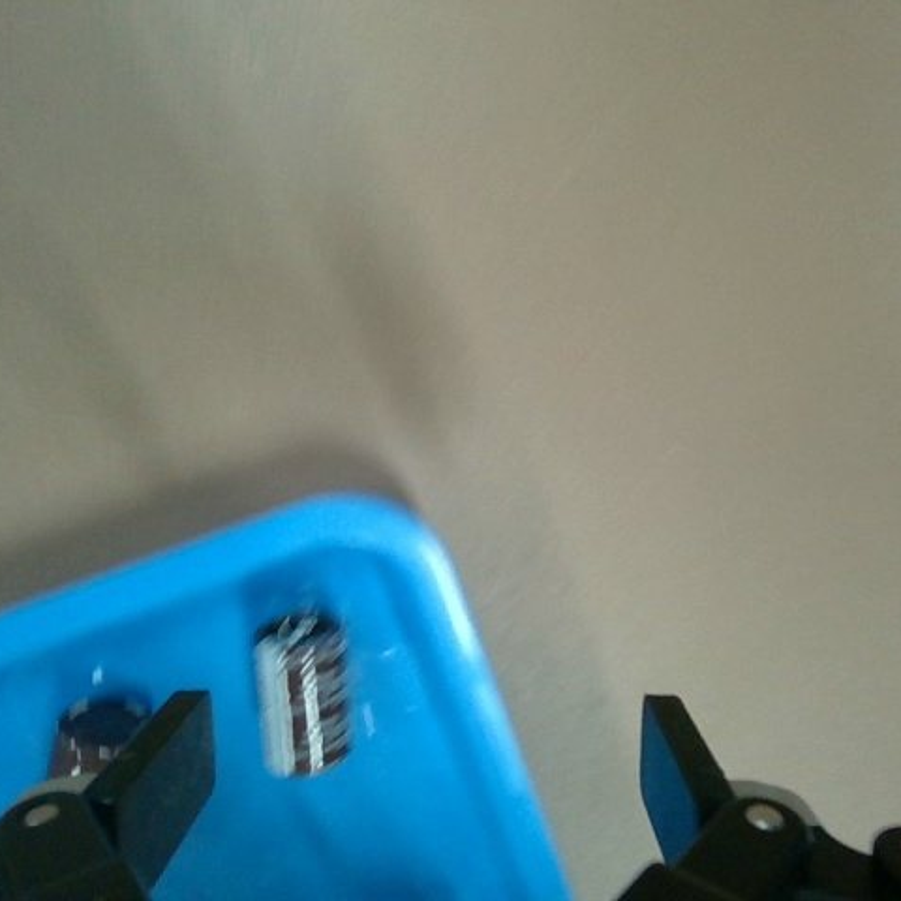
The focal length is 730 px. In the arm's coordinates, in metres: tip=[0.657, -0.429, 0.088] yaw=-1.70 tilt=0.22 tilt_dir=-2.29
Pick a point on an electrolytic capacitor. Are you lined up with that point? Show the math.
Electrolytic capacitor: pixel (303, 646)
Going straight down, the gripper lands at: (395, 587)
Gap right in the image ≈ -0.032 m
Gap up in the image ≈ -0.014 m
Image right, in the arm's axes = (cos(yaw), sin(yaw)) = (cos(-1.70), sin(-1.70)) = (-0.129, -0.992)
Image up, in the arm's axes = (-sin(yaw), cos(yaw)) = (0.992, -0.129)
Move = gap right * image right + gap up * image up = -0.032 * (-0.129, -0.992) + (-0.014) * (0.992, -0.129) = (-0.010, 0.034) m
New position = tip + move = (0.657, -0.429) + (-0.010, 0.034) = (0.647, -0.395) m
Distance to move = sqrt((-0.010)^2 + 0.034^2) = 0.035 m
Lined up (within 0.02 m)? 0.035 >= 0.02, so no
